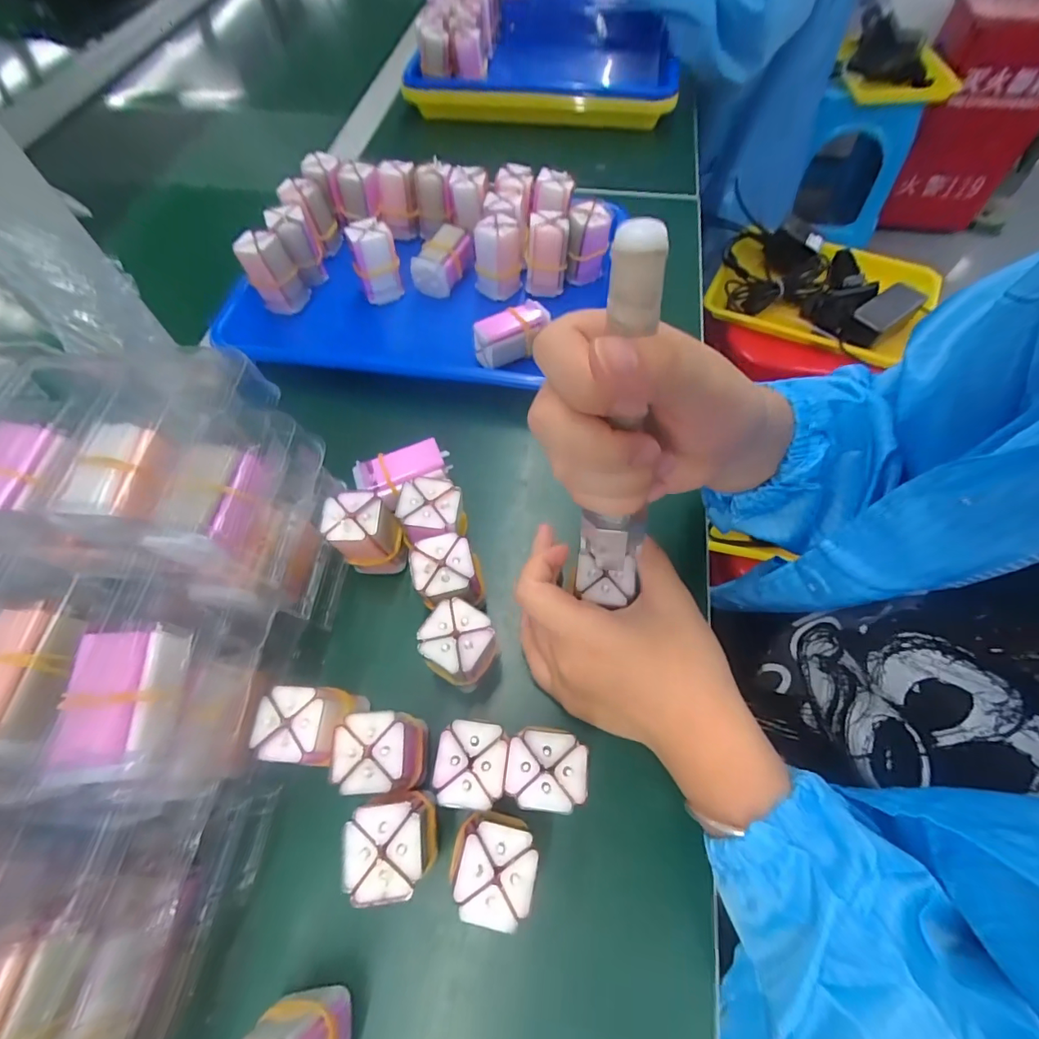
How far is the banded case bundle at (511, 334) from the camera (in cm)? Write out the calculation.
Endpoints: (474, 346), (550, 318)
True span: about 6.5 cm
Span in pixels = sqrt((550 - 474)^2 + (346 - 318)^2) = 81 px
Focal length: about 490 px
Depth = focal length * true span / span in pixels = 490 * 6.5 / 81 = 39.3 cm
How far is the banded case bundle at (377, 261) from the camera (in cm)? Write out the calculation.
Endpoints: (363, 219), (388, 304)
True span: about 7.6 cm
Span in pixels = sqrt((388 - 363)^2 + (304 - 219)^2) = 89 px
Depth = focal length * true span / span in pixels = 490 * 7.6 / 89 = 41.8 cm
